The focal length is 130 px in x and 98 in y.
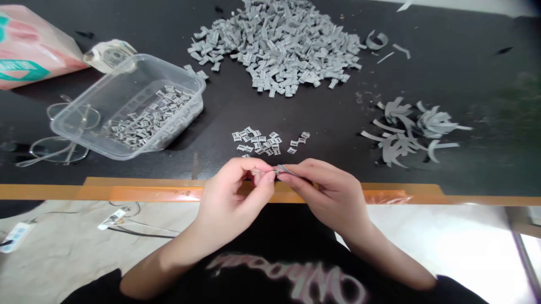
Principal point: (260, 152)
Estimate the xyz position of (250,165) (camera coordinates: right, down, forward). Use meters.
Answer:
(-0.010, 0.017, 0.127)

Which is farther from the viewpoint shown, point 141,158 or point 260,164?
point 141,158

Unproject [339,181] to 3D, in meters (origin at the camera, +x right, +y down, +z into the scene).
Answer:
(0.074, 0.038, 0.125)

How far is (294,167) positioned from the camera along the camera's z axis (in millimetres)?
143

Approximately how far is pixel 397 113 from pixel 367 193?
0.207 meters

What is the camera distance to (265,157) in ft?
0.736

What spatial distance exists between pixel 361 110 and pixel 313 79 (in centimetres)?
12.1

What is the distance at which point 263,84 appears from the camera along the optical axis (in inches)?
9.61

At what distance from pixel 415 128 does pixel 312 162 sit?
26.0cm

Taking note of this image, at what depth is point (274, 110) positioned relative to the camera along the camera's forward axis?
0.243 m

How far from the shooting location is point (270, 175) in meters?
0.132

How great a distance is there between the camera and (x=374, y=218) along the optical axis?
1042 mm

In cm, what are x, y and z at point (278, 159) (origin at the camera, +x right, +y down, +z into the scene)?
(2.9, 1.7, 22.5)

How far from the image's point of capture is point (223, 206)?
113 mm

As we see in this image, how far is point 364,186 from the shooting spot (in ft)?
0.746

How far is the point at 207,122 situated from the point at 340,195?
23.5 cm

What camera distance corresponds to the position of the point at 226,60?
256mm

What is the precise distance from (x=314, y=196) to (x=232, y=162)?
0.301ft

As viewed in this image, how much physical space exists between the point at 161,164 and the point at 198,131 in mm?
92
